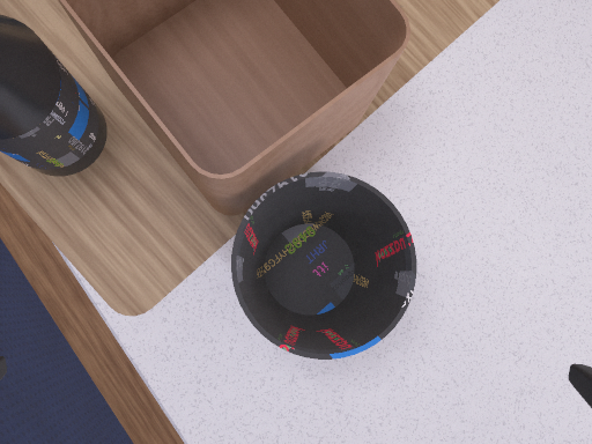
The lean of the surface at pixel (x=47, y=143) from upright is 0 deg.
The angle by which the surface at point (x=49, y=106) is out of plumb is 0 deg.
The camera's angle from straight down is 10 deg.
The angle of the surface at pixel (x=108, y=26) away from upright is 0 deg.
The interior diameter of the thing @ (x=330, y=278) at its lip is 7.7 cm.
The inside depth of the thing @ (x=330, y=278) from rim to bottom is 5.9 cm.
